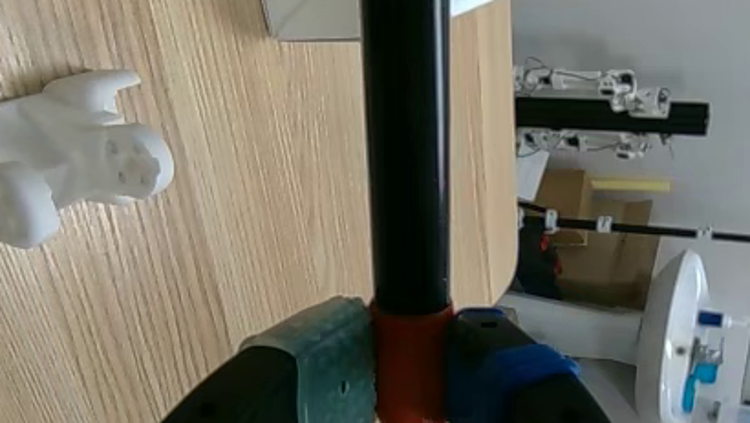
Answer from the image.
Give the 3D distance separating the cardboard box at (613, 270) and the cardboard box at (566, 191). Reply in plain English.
Measured point to point, the cardboard box at (613, 270) and the cardboard box at (566, 191) are 32.6 centimeters apart.
